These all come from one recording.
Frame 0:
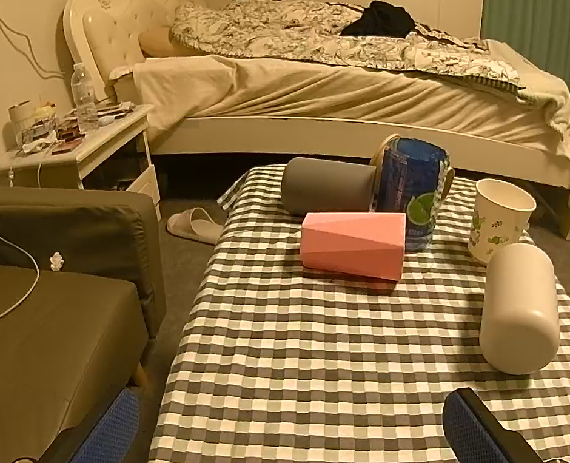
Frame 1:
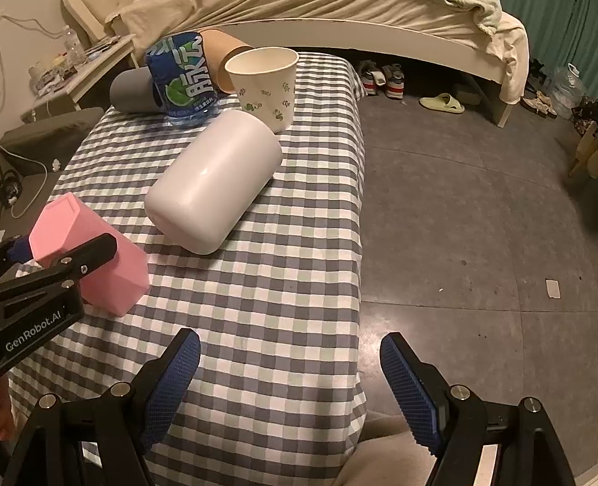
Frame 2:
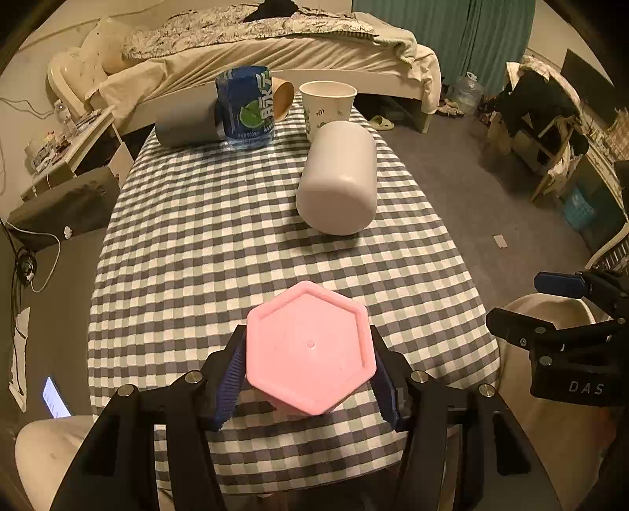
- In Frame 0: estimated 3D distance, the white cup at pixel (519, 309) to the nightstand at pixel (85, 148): 38.6 inches
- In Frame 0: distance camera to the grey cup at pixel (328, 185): 16.1 inches
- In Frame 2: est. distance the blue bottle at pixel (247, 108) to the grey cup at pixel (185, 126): 3.9 inches
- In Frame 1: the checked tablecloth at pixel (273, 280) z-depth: 8.2 inches
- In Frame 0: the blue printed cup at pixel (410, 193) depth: 14.2 inches
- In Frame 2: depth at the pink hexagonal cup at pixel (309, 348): 3.3 inches
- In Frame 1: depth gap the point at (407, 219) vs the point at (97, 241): 27.9 inches
